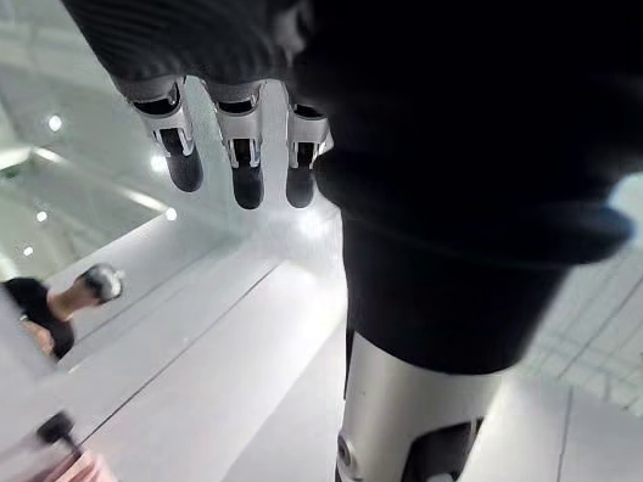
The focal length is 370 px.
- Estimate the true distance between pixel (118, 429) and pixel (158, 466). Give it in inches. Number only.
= 8.3
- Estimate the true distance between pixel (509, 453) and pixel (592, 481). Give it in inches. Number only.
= 9.0
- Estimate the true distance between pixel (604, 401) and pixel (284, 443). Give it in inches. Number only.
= 43.9
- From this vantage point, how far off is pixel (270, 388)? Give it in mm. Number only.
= 1201
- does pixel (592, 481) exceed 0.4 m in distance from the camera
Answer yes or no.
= Yes
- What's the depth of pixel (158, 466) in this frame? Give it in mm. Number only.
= 952
